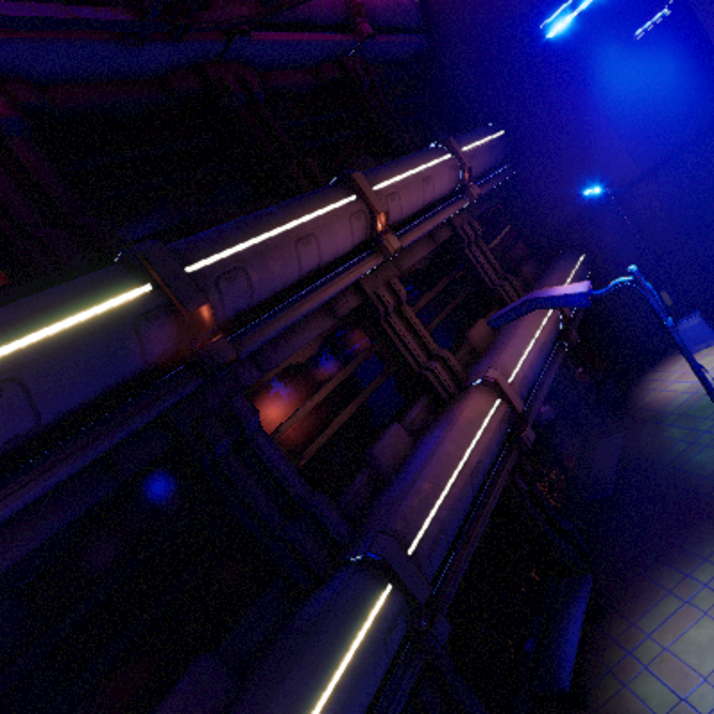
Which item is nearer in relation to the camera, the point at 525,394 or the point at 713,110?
the point at 525,394

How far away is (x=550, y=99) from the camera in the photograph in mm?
17420

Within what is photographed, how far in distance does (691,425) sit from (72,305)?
13847 mm

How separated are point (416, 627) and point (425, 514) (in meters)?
1.54

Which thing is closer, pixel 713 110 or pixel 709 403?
pixel 709 403

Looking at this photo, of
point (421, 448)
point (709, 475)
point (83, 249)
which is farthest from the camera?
point (709, 475)

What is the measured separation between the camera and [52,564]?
6.05m

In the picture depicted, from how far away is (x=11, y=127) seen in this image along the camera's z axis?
24.5 feet

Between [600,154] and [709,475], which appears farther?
[600,154]

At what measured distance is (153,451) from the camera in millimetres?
6950

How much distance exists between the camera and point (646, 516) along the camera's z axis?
11.9 m

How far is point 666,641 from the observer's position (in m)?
8.82

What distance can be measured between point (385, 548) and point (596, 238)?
1476 centimetres

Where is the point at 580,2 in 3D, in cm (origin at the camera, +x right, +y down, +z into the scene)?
(199, -311, 512)

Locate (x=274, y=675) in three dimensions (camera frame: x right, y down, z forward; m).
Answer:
(-0.87, 3.45, 6.06)

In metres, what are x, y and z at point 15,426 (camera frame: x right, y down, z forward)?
(-3.10, 0.66, 5.39)

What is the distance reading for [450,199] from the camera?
47.4 ft

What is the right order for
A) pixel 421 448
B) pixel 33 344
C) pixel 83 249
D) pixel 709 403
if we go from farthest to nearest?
pixel 709 403 → pixel 421 448 → pixel 83 249 → pixel 33 344

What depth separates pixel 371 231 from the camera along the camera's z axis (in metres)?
10.9

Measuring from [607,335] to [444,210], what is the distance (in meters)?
9.08

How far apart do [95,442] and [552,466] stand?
11078mm

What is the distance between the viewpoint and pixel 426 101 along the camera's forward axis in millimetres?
18439

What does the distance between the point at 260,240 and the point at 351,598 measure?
200 inches
